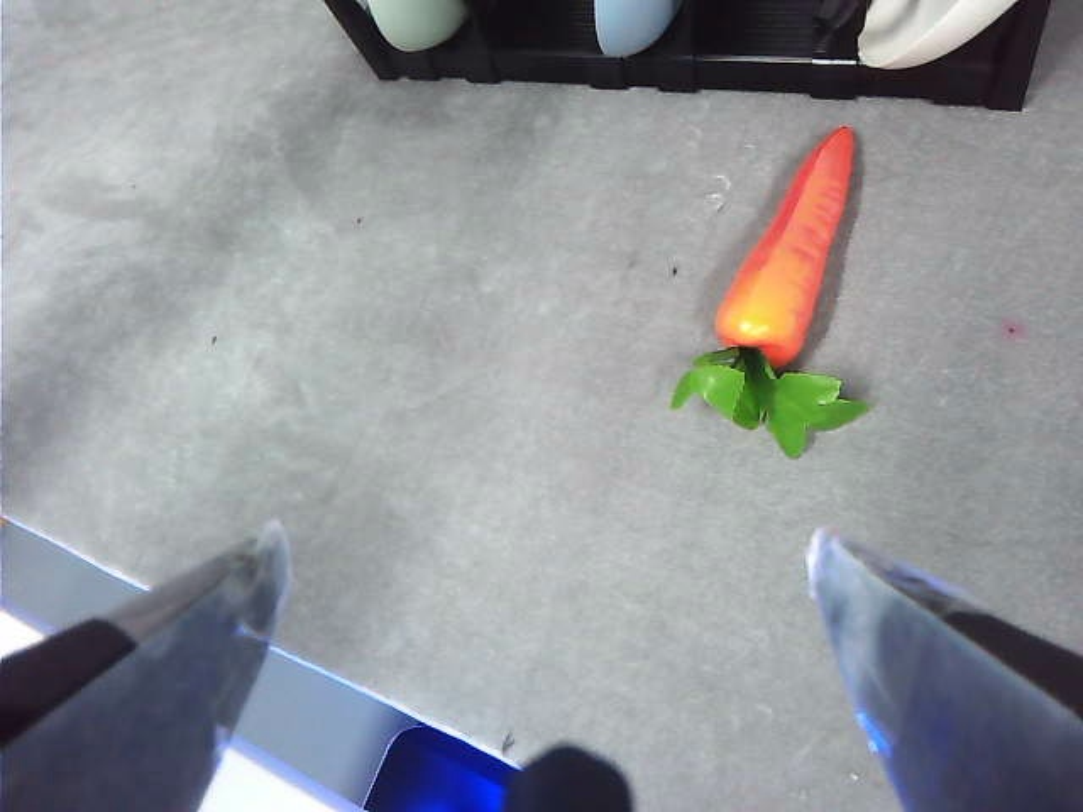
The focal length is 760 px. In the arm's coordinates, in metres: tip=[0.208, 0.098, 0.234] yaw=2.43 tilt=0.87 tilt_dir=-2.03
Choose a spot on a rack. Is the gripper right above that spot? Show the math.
Rack: at (720, 43)
Spot straight below the gripper: (700, 690)
Gap right in the image ≈ 0.042 m
Gap up in the image ≈ 0.341 m
Image right, in the arm's axes = (cos(yaw), sin(yaw)) = (cos(2.43), sin(2.43)) = (-0.757, 0.653)
Image up, in the arm's axes = (-sin(yaw), cos(yaw)) = (-0.653, -0.757)
Move = gap right * image right + gap up * image up = 0.042 * (-0.757, 0.653) + 0.341 * (-0.653, -0.757) = (-0.254, -0.231) m
Goal = tip + move = (0.208, 0.098) + (-0.254, -0.231) = (-0.046, -0.133) m
Distance to move = sqrt((-0.254)^2 + (-0.231)^2) = 0.343 m
Lined up (within 0.02 m)? 0.343 >= 0.02, so no
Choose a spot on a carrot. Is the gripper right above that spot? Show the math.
Carrot: at (765, 312)
Spot straight below the gripper: (700, 690)
Gap right in the image ≈ 0.047 m
Gap up in the image ≈ 0.153 m
Image right, in the arm's axes = (cos(yaw), sin(yaw)) = (cos(2.43), sin(2.43)) = (-0.757, 0.653)
Image up, in the arm's axes = (-sin(yaw), cos(yaw)) = (-0.653, -0.757)
Move = gap right * image right + gap up * image up = 0.047 * (-0.757, 0.653) + 0.153 * (-0.653, -0.757) = (-0.135, -0.085) m
Goal = tip + move = (0.208, 0.098) + (-0.135, -0.085) = (0.073, 0.013) m
Distance to move = sqrt((-0.135)^2 + (-0.085)^2) = 0.160 m
Lined up (within 0.02 m)? 0.160 >= 0.02, so no
